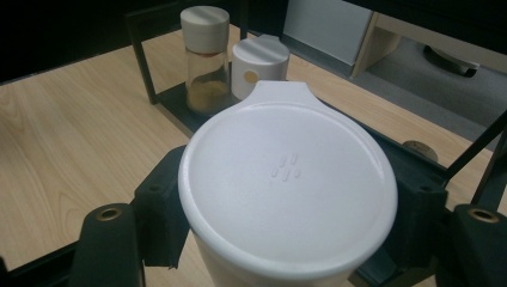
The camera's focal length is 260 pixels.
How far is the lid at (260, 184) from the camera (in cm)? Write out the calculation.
True size ~ 6.3 cm
Edge pixels: (178, 184), (396, 184)
Size in pixels = 396 - 178 = 218 px
Depth = focal length * true size / size in pixels = 260 * 6.3 / 218 = 7.5 cm
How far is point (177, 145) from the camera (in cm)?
40.7
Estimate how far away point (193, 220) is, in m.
0.07
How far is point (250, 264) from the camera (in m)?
0.06
